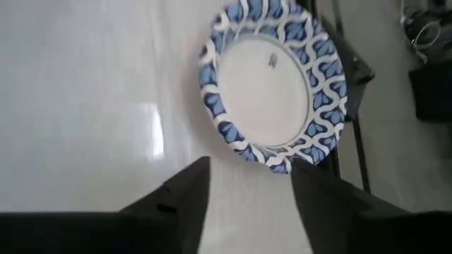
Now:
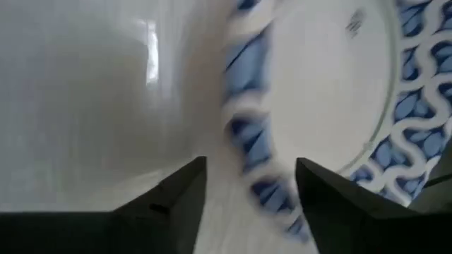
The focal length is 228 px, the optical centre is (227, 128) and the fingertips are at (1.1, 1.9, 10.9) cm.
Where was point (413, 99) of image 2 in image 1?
[320, 96]
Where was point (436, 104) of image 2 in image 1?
[331, 95]
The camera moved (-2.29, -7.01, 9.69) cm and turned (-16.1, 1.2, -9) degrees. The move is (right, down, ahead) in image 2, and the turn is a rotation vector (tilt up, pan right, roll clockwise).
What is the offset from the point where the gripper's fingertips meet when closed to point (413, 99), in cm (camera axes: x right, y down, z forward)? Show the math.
Same point in image 1: (320, 96)
Lens distortion: small
Corrected for the turn = (320, 96) rotated by (16.1, -1.2, 9) degrees = (330, 43)
Shift in x = 330 - 413 = -83 px
Pixels from centre = 330 - 227 = 103 px
Depth = (focal length * move right - pixels from centre * move ahead) / shift = (228 * (-2.29) - 103 * 9.69) / (-83) = (-522.12 - 998.07) / (-83) = -1520.19 / (-83) = 18.3 cm
Right of the camera ~ 15.1 cm
Down from the camera ~ -2.3 cm
From the fingertips = (right, down, depth) - fingertips = (15.1, -2.3, 18.3) - (1.1, 1.9, 10.9) = (14.0, -4.2, 7.4) cm
If I closed now, would that point be between the fingertips? no
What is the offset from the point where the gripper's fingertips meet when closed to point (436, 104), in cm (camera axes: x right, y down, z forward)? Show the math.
Same point in image 1: (331, 95)
Lens distortion: small
Corrected for the turn = (331, 95) rotated by (16.1, -1.2, 9) degrees = (342, 44)
Shift in x = 342 - 436 = -94 px
Pixels from centre = 342 - 227 = 115 px
Depth = (focal length * move right - pixels from centre * move ahead) / shift = (228 * (-2.29) - 115 * 9.69) / (-94) = (-522.12 - 1114.35) / (-94) = -1636.47 / (-94) = 17.4 cm
Right of the camera = (x - centre x) * depth / focal length = (436 - 227) * 17.4 / 228 = 15.9 cm
Down from the camera = (y - centre y) * depth / focal length = (104 - 128) * 17.4 / 228 = -1.8 cm
From the fingertips = (right, down, depth) - fingertips = (15.9, -1.8, 17.4) - (1.1, 1.9, 10.9) = (14.8, -3.7, 6.5) cm
If I closed now, would that point be between the fingertips? no
